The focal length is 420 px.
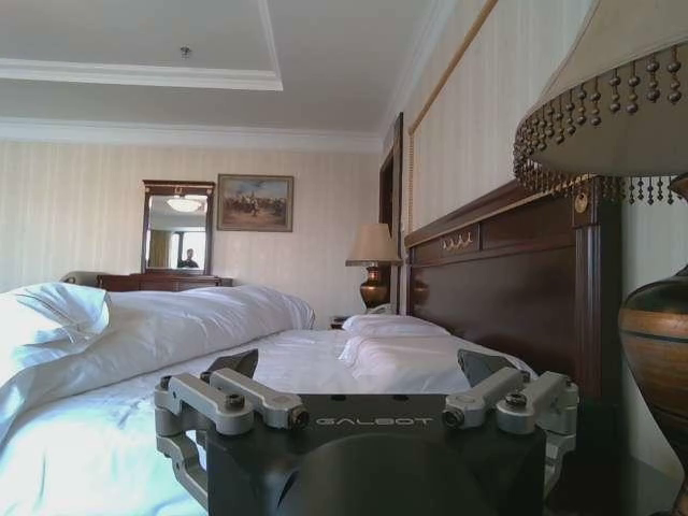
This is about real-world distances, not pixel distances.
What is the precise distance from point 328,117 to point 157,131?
1.823 meters

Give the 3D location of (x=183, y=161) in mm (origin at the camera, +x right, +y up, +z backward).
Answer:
(-1640, 1035, -4407)

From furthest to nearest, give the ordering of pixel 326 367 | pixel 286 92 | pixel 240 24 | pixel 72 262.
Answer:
pixel 72 262 → pixel 286 92 → pixel 240 24 → pixel 326 367

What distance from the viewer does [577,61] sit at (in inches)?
14.83

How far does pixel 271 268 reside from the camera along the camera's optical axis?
4.399 metres

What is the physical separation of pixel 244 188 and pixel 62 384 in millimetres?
3629

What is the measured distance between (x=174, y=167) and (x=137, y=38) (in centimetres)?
154.2

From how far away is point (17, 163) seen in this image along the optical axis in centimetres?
429.8

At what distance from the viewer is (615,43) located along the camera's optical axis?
0.344 metres

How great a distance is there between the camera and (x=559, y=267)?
1.033 meters

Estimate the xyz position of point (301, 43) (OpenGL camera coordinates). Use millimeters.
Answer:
(-262, 1490, -2880)

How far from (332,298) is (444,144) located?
99.18 inches

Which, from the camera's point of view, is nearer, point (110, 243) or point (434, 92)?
point (434, 92)

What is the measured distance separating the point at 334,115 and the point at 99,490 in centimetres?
376.4

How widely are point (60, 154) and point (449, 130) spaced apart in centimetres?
412.9

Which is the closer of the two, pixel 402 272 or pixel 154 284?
pixel 402 272

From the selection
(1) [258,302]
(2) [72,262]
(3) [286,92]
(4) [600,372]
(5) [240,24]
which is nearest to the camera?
(4) [600,372]

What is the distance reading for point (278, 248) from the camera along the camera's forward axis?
441.4 cm

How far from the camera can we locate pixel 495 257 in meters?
1.423

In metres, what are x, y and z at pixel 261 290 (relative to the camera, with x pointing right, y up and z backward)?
(-0.416, -0.162, -2.252)

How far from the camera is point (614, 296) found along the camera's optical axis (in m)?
0.838

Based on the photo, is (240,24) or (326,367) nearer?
(326,367)

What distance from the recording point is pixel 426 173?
8.390 ft
